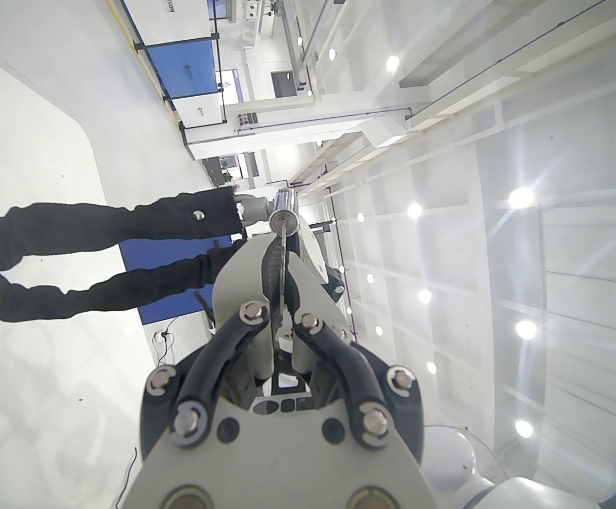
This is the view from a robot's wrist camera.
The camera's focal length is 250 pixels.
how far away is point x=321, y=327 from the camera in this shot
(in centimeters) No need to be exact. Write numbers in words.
Eight centimetres.
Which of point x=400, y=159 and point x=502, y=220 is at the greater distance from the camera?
Point x=400, y=159.
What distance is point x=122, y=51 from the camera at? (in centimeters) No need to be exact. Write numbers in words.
Two hundred thirty-six centimetres.
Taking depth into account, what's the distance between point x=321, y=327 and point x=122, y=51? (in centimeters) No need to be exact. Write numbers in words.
Three hundred seventy-seven centimetres.
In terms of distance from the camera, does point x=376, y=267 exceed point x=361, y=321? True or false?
False.
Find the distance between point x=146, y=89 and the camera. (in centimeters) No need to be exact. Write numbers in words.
Two hundred ninety-nine centimetres.
